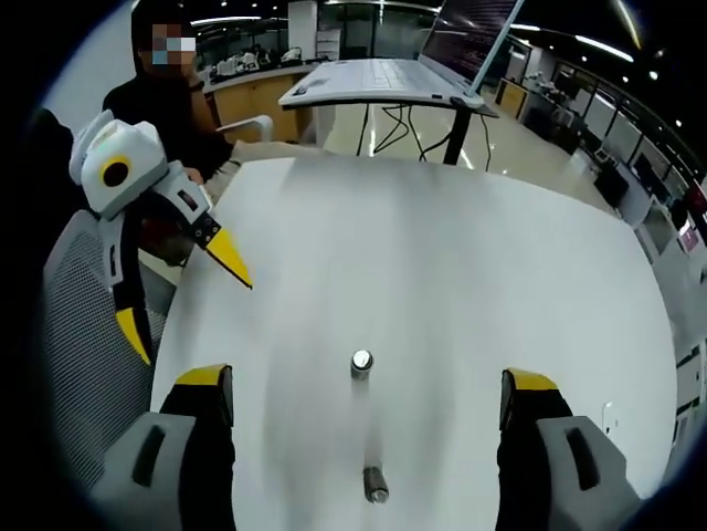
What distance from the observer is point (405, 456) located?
0.15 meters

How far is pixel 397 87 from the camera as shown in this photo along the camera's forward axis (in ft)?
0.77

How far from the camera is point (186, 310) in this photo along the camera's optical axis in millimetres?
214

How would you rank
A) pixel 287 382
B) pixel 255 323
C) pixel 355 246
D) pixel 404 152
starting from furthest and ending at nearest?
pixel 404 152
pixel 355 246
pixel 255 323
pixel 287 382

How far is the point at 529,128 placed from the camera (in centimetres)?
290.8

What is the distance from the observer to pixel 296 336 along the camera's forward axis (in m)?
0.21

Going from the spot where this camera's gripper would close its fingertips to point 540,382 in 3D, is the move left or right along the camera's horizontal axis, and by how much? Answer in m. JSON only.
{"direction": "right", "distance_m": 0.075}

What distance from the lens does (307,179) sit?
33.8 centimetres

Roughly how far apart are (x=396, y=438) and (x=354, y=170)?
0.36m

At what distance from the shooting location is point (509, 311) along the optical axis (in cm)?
22.9

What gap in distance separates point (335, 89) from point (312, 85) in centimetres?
5.1

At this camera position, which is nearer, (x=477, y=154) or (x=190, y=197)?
(x=190, y=197)

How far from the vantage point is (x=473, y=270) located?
25.7 centimetres

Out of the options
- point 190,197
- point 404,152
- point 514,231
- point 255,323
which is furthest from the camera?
point 404,152

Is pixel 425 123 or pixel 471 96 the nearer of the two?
pixel 471 96

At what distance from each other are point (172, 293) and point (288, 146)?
65.3 cm

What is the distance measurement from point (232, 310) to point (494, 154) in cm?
274.1

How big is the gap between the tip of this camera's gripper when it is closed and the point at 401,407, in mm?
82

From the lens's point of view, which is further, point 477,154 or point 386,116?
point 386,116

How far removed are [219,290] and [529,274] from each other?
1.275ft

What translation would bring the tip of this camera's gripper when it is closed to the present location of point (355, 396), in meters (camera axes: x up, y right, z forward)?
(-0.046, -0.010, 0.056)

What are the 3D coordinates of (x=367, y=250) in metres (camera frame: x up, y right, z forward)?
(0.023, 0.006, 0.266)

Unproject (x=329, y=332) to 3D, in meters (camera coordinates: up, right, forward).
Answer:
(-0.057, -0.031, 0.213)

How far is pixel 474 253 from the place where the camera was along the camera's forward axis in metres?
0.27

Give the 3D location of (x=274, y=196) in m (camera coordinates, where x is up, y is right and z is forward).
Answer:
(0.110, -0.129, 0.316)

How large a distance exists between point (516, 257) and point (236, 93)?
7.344ft

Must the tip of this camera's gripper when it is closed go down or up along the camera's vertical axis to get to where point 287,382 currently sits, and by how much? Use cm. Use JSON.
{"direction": "down", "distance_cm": 3.7}
